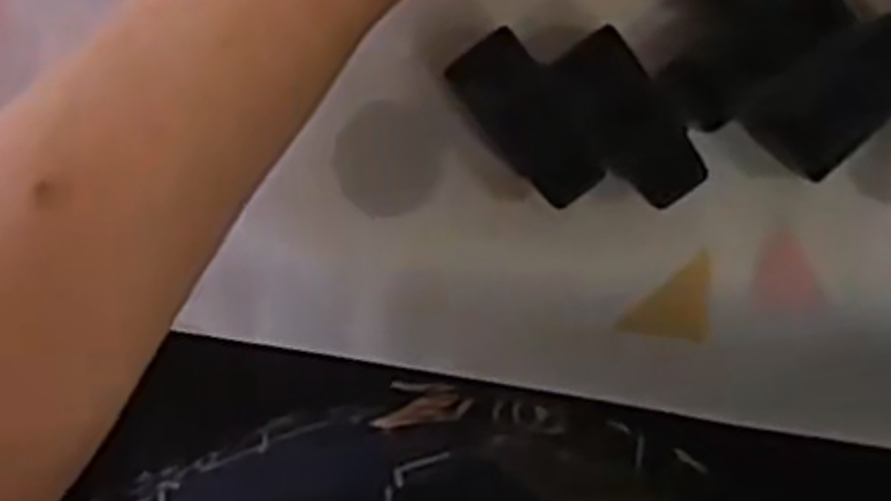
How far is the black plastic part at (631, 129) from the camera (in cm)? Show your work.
Opposite edges: (575, 44), (684, 198)
True span: about 5.3 cm
Span in the image = sqrt((684 - 575)^2 + (198 - 44)^2) = 189 px
Focal length: about 1220 px
Distance from the camera = focal length * true span / span in the image = 1220 * 5.3 / 189 = 34.2 cm
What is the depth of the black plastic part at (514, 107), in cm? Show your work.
Opposite edges: (473, 44), (583, 196)
True span: about 5.3 cm
Span in the image = sqrt((583 - 473)^2 + (196 - 44)^2) = 188 px
Distance from the camera = focal length * true span / span in the image = 1220 * 5.3 / 188 = 34.4 cm
